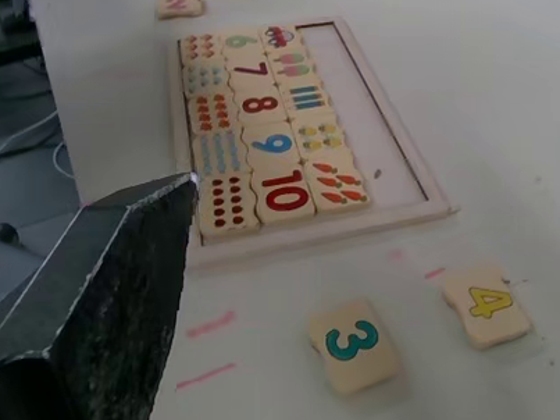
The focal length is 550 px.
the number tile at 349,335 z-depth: 22 cm
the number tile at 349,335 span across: 3 cm
